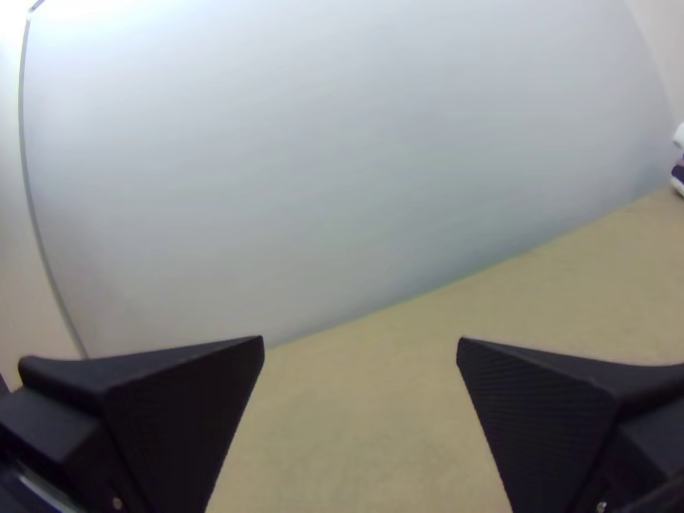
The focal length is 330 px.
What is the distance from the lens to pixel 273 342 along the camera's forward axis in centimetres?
58.9

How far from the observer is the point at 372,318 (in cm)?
47.0

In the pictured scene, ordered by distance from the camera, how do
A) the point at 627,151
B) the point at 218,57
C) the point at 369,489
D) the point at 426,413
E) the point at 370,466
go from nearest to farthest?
the point at 369,489
the point at 370,466
the point at 426,413
the point at 218,57
the point at 627,151

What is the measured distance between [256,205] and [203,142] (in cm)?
15.5

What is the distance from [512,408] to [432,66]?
62.8 cm

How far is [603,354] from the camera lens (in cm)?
20.8

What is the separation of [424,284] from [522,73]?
1.662ft

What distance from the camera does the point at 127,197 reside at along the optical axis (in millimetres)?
529

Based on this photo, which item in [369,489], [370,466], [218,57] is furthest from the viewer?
[218,57]

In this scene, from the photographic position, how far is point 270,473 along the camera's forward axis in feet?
0.756

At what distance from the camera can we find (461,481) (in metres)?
0.168

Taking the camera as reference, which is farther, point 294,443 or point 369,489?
point 294,443

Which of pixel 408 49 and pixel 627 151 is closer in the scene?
pixel 408 49

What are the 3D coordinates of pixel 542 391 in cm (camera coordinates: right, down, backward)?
(4.4, 3.0, -5.7)

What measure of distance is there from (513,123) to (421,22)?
27.8 centimetres

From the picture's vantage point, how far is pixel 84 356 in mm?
569

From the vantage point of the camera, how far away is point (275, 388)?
0.370m

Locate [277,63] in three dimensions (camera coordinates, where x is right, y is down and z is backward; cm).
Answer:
(-12.0, -35.0, -51.4)

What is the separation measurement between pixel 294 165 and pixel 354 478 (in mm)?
479

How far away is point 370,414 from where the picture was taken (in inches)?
10.68

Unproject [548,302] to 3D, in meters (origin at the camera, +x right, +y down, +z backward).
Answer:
(0.242, 0.053, -0.328)

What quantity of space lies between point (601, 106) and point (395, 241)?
65.9cm

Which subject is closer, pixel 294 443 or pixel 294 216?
pixel 294 443
